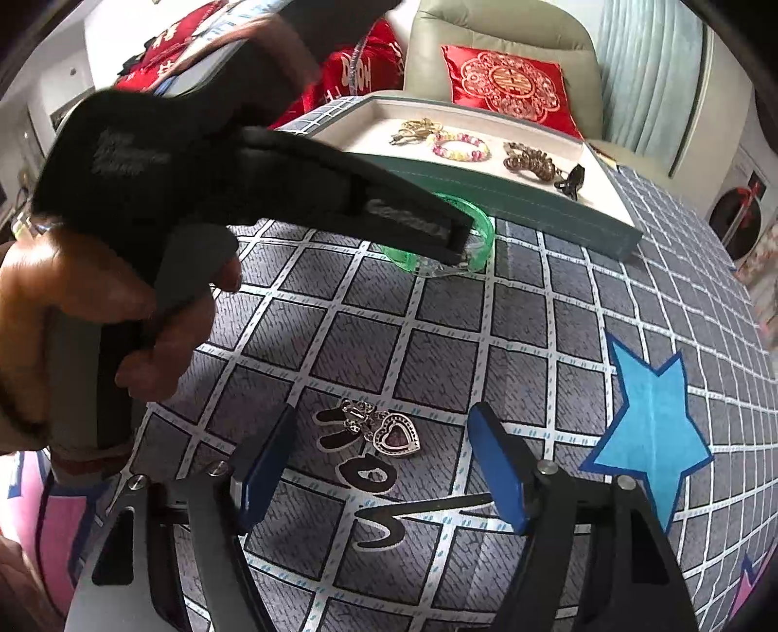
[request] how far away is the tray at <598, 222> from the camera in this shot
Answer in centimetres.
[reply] 16.4
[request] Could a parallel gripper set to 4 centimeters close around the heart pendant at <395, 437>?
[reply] Yes
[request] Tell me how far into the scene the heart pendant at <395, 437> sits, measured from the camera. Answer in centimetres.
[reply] 11.6
